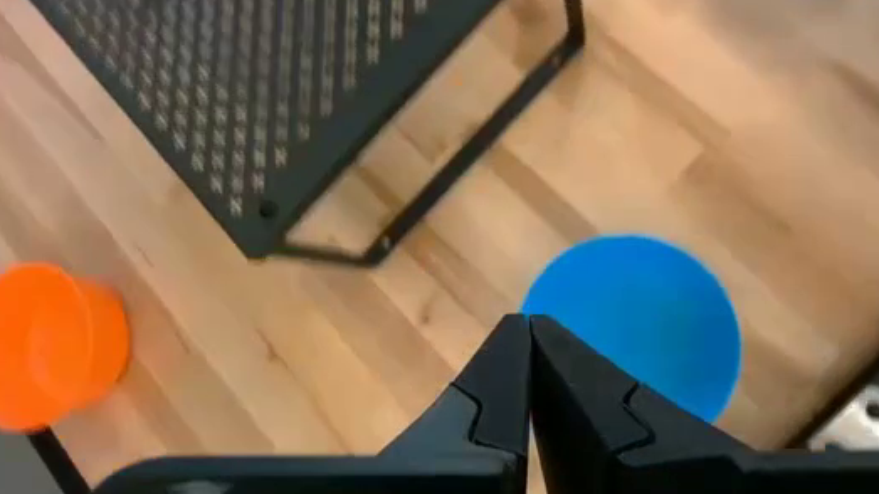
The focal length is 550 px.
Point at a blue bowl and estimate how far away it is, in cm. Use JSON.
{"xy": [649, 325], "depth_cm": 33.7}
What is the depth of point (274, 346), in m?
0.39
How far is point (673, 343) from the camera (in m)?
0.33
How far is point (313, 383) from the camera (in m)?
0.38
